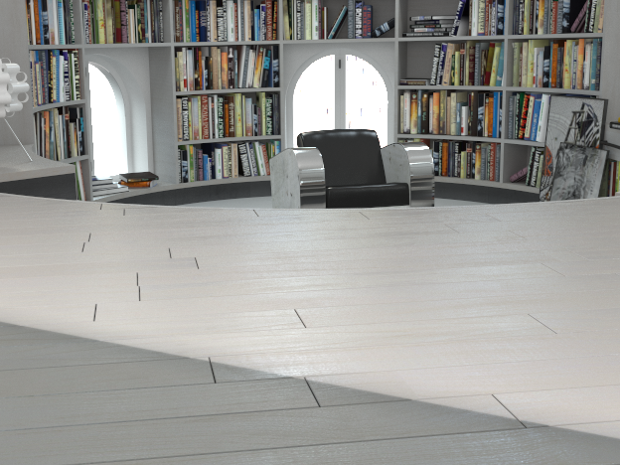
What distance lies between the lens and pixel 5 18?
5.05m

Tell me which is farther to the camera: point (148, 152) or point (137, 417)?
point (148, 152)

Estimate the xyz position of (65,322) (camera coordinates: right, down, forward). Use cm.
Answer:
(-51, 19, 182)

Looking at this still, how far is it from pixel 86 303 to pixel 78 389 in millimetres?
516

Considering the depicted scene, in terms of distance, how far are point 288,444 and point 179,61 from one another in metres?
5.89

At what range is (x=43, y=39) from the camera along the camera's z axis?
18.3 feet

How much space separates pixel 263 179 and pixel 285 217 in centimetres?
445

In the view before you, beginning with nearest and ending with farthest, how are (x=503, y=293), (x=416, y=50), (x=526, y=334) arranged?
(x=526, y=334) < (x=503, y=293) < (x=416, y=50)

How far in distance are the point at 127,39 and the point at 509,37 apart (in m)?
2.84

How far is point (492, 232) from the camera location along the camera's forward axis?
2.67 m

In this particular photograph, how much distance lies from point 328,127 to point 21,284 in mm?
30661

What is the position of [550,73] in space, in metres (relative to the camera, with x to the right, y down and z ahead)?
(1.73, -1.15, 6.44)

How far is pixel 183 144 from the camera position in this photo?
6.95m

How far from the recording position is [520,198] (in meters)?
6.74

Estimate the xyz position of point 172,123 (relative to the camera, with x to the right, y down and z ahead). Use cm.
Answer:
(-109, -86, 689)

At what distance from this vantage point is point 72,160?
5.97 m

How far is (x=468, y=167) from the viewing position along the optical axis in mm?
7063

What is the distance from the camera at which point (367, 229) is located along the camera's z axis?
2.72 metres

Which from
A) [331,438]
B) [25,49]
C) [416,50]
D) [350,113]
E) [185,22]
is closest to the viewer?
[331,438]

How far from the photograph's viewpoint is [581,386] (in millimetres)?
1491

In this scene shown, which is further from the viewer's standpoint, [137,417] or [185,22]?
[185,22]

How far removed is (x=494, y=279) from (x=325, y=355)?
2.18ft

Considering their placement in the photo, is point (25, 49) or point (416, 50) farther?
point (416, 50)
